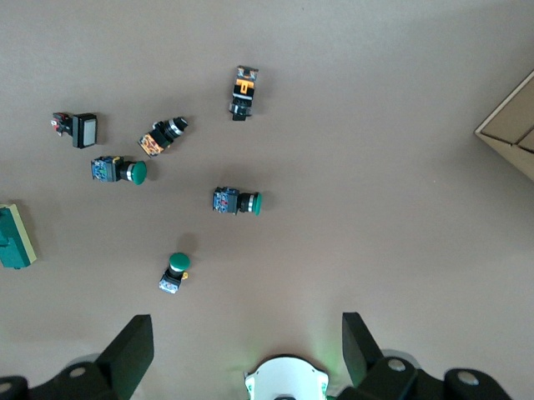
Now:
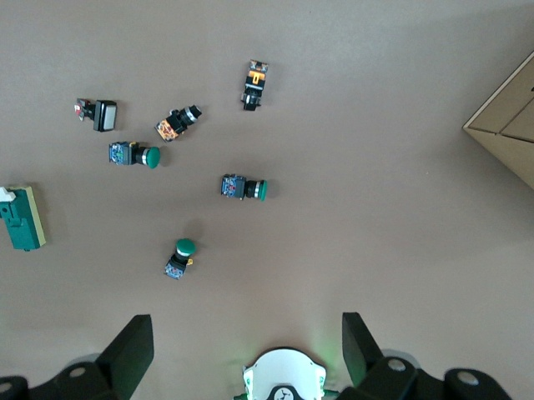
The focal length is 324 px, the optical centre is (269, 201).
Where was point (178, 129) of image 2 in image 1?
[164, 144]
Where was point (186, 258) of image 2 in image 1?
[180, 273]
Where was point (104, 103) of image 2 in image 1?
[82, 118]
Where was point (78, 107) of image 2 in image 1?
[54, 123]
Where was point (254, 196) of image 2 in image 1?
[247, 210]
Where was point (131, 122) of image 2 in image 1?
[113, 135]
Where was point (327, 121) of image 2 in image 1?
[324, 129]
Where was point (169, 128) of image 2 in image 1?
[154, 143]
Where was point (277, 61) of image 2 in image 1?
[267, 65]
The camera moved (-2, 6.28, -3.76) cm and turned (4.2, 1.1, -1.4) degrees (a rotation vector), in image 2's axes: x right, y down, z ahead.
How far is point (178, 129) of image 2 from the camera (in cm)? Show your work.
In image 1: (164, 144)
Lens distortion: small
Without the rotation = (164, 144) rotated by (-4.2, -1.1, 1.4) degrees = (159, 165)
Disparity in y = 165 - 129 = 36 px
Pixels from centre = 165 - 201 = -36 px
Depth = (focal length · move down - pixels from centre · move ahead) / disparity = (324 · 6.28 - (-36) · (-3.76)) / 36 = (2034.72 - 135.36) / 36 = 1899.36 / 36 = 52.8 cm
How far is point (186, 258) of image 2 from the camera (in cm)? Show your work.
In image 1: (180, 273)
Lens distortion: small
Without the rotation = (180, 273) rotated by (-4.2, -1.1, 1.4) degrees = (169, 297)
Disparity in y = 297 - 258 = 39 px
Pixels from centre = 297 - 201 = 96 px
Depth = (focal length · move down - pixels from centre · move ahead) / disparity = (324 · 6.28 - 96 · (-3.76)) / 39 = (2034.72 - (-360.96)) / 39 = 2395.68 / 39 = 61.4 cm
